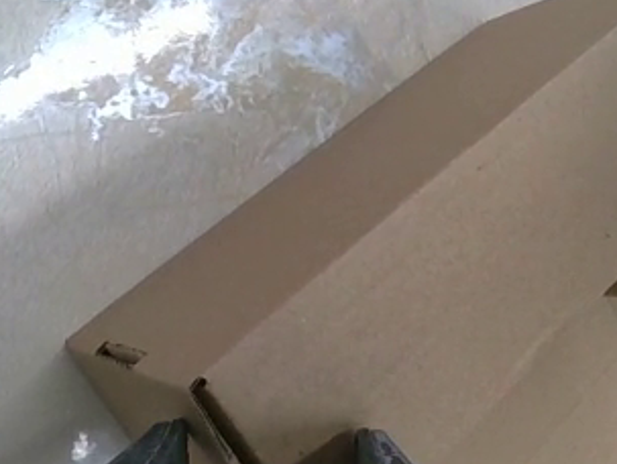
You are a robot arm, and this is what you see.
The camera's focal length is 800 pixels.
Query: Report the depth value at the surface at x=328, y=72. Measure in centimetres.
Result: It's about 25.2 centimetres away.
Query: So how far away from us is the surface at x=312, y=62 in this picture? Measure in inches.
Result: 9.8 inches.
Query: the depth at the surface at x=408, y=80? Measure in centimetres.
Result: Its depth is about 26.4 centimetres.
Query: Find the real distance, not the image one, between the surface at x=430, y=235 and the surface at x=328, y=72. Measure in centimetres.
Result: Looks like 11.1 centimetres.
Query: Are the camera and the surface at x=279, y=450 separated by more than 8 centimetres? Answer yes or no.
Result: yes
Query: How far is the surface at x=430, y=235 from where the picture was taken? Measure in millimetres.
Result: It's about 154 millimetres away.
